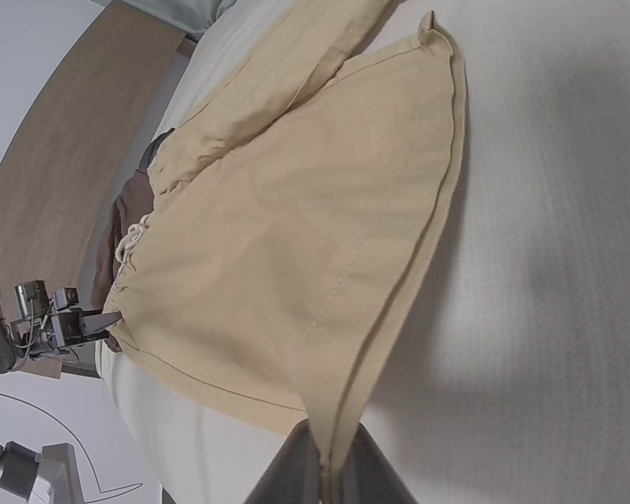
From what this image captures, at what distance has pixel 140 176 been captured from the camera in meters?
0.57

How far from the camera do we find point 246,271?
0.19 meters

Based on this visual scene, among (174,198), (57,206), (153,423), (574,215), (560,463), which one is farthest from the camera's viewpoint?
(57,206)

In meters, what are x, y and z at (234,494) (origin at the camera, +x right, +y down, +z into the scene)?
(-0.057, 0.166, 0.163)

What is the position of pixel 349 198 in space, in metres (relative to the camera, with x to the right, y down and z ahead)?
(0.017, -0.027, 0.147)

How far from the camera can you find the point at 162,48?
3.540ft

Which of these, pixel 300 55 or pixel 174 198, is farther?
pixel 174 198

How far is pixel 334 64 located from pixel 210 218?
166mm

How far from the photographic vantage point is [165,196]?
1.339 ft

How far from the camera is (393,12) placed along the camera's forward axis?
0.19 m

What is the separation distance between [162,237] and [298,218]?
0.25 metres

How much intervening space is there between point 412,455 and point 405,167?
0.12 meters

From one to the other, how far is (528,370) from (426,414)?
42mm

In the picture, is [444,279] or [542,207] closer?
[542,207]

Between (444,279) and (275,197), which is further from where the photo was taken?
(275,197)

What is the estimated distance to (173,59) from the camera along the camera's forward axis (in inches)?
43.52

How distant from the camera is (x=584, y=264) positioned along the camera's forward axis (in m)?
0.08

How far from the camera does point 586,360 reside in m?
0.07

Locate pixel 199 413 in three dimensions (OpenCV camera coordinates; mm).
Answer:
(-101, 138, 225)

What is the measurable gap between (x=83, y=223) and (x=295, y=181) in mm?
999

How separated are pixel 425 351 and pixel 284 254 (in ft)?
0.30

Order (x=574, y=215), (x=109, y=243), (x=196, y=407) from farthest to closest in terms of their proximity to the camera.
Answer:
1. (x=109, y=243)
2. (x=196, y=407)
3. (x=574, y=215)

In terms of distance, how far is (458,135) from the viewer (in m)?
0.12
